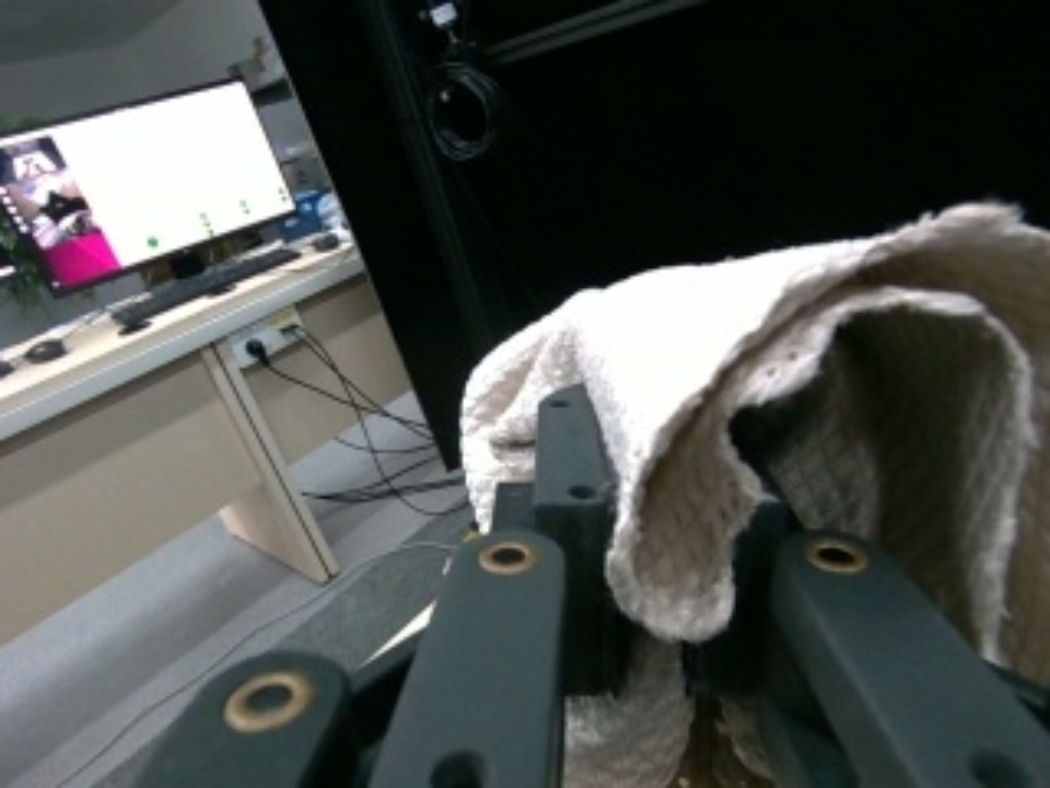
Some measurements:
Is the monitor located at (x=132, y=182) small enough across to fit a 20 centimetres opening? Format: JSON
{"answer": false}
How much distance separates the camera from the cloth, in centimetres? Format: JSON
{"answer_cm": 8.6}
Say how far the monitor located at (x=132, y=182) is from the cloth located at (x=1041, y=471). Use centimetres. Format: JSON
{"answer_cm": 201.1}
Give me the range from the camera to the monitor located at (x=132, y=182). Use centimetres. Format: JSON
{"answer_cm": 168.7}
